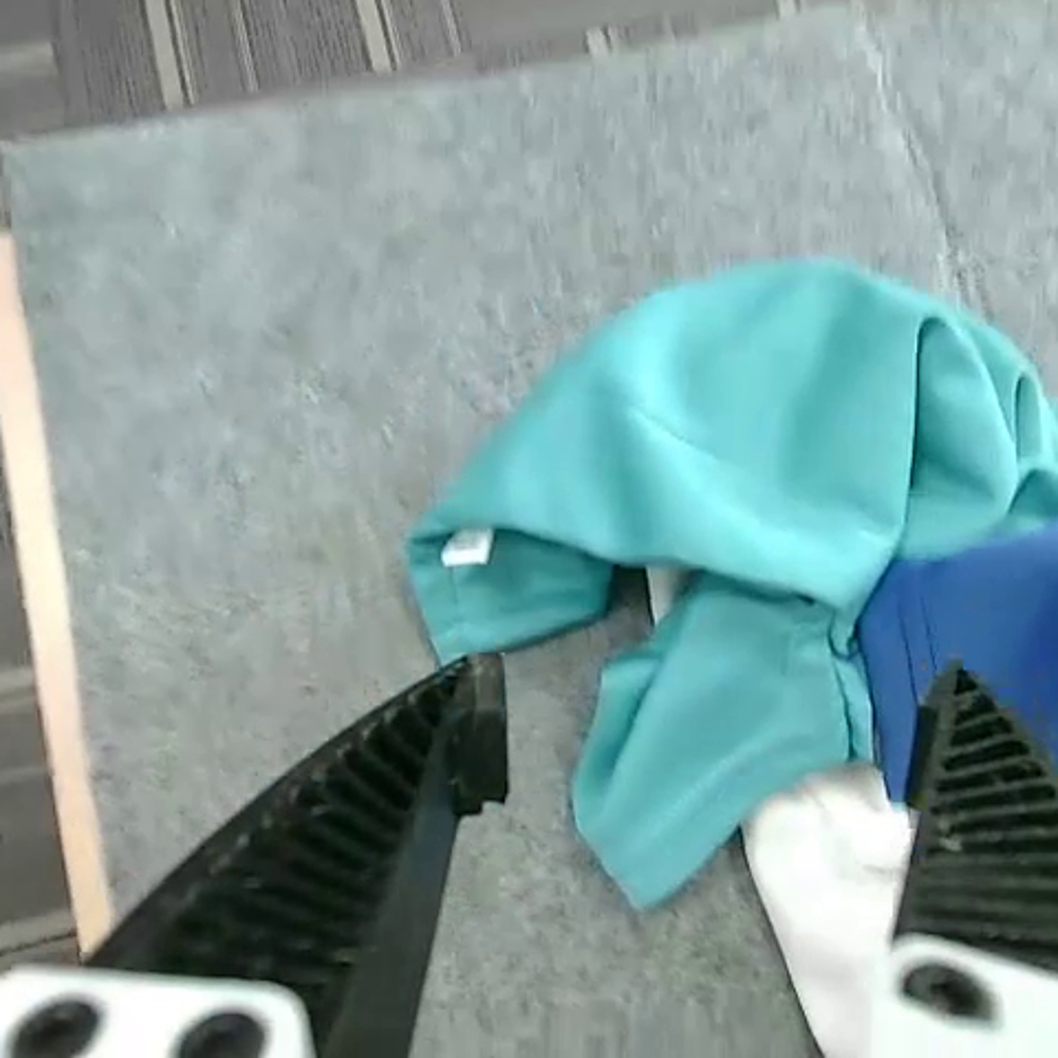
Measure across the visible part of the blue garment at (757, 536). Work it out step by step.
Real span ~ 11.9 cm
Endpoints: (596, 331), (863, 671)
Span in pixels = sqrt((863 - 596)**2 + (671 - 331)**2) = 432 px
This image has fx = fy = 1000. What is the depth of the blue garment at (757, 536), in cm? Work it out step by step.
Depth = focal length * real span / span in pixels = 1000 * 11.9 / 432 = 27.5 cm
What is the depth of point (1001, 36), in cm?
35.5
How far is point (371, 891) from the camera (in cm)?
9.3
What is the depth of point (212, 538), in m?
0.31
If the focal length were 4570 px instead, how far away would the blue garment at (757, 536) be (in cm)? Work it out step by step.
Depth = focal length * real span / span in pixels = 4570 * 11.9 / 432 = 125.9 cm
